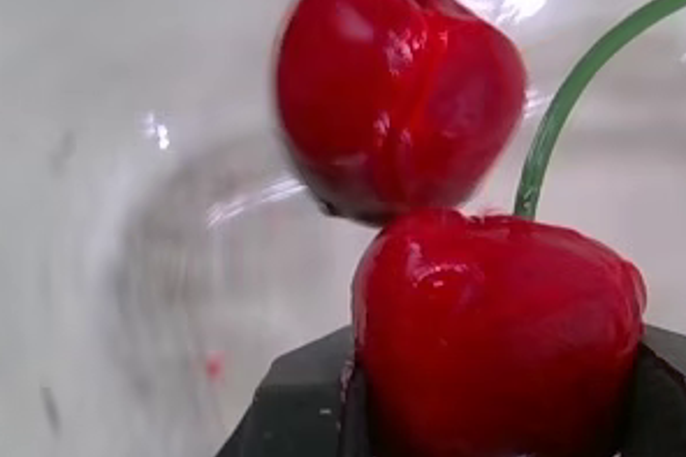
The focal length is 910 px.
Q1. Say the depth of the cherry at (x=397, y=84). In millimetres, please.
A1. About 94 millimetres.

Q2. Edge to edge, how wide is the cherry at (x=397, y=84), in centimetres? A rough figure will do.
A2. 3 centimetres wide.

